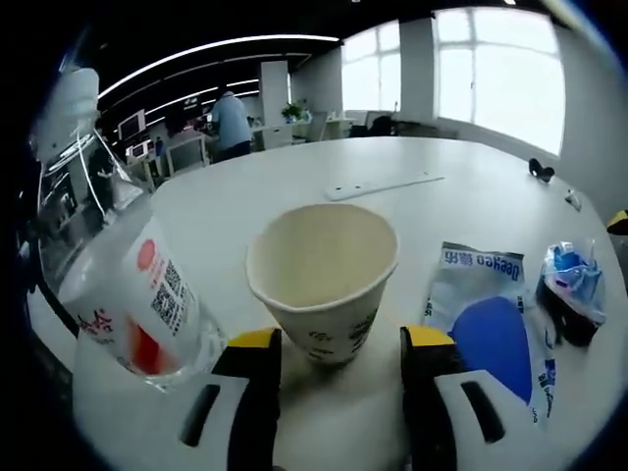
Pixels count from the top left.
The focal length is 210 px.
[request] Going by depth from the camera, is the round white table at (294,186) the nearer one relative to the flat white-and-blue packet at (486,319)?
[reply] no
[request] distance from camera to the tan paper cup at (324,280)?
[reply] 12.6 centimeters
[request] Distance, the flat white-and-blue packet at (486,319) to the thin white strip at (383,184)?
[reply] 29.9 centimeters
[request] distance from camera to the thin white strip at (383,184)?
[reply] 36.7 centimeters
[request] hey which is further back, the point at (257,269) or the point at (444,234)
[reply] the point at (444,234)
[request] depth from camera for the point at (417,77)
[reply] 206.2 centimeters
[request] Depth estimate for the point at (252,101), please.
[reply] 453.5 centimeters
[request] Along the viewing direction, how far away is the point at (333,136)?
[reply] 290.7 centimeters
